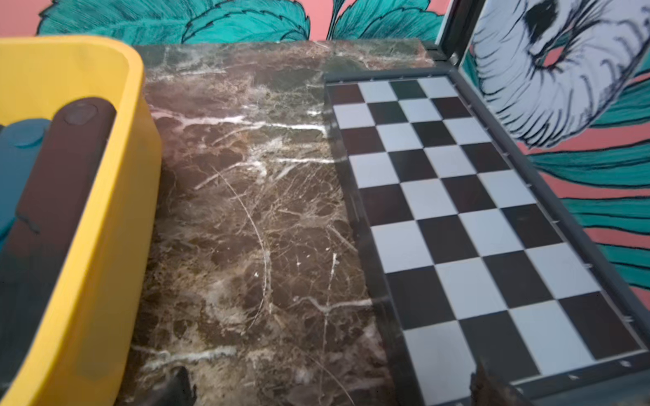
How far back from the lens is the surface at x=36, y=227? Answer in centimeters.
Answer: 12.0 cm
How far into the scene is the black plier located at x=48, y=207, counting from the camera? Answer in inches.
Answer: 4.9 in
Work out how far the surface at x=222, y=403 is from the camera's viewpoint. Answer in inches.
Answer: 5.4 in
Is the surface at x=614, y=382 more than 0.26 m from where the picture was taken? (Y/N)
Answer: N
